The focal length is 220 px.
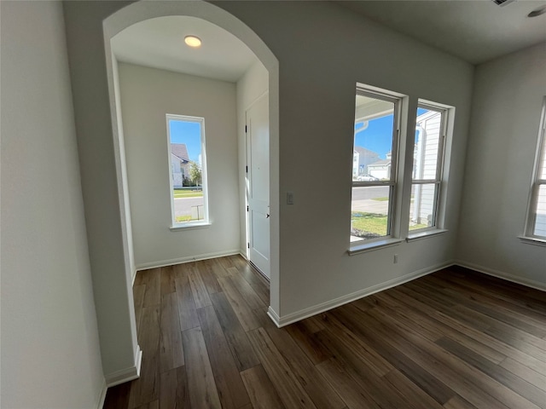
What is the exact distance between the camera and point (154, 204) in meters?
3.14

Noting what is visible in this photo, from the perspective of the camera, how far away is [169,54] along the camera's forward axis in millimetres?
2590

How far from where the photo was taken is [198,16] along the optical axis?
5.07ft

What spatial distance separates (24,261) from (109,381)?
3.99ft

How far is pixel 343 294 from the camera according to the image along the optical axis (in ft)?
7.57

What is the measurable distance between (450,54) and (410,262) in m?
2.68

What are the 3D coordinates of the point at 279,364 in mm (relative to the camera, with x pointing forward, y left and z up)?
(1582, -47, -1174)

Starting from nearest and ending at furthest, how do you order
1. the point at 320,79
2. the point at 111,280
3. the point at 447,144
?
the point at 111,280 → the point at 320,79 → the point at 447,144

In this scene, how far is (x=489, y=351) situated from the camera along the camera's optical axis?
66.3 inches

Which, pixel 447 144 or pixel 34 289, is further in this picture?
pixel 447 144

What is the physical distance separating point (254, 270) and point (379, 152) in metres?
2.26

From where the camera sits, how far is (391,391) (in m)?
1.38

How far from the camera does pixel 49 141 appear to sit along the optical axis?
3.08 feet

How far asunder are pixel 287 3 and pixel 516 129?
3.18m

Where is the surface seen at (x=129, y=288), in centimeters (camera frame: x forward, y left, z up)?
(144, 96, -56)

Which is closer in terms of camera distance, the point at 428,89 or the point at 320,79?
the point at 320,79

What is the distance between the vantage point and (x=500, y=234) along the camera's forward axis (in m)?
2.89

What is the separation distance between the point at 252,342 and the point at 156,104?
316cm

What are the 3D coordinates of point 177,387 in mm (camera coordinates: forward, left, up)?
(1409, 628, -1197)

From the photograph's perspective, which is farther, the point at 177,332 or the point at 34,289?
the point at 177,332

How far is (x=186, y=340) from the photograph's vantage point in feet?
5.97

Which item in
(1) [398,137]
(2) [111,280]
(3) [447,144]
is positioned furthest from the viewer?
(3) [447,144]

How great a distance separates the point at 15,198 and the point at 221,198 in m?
2.87
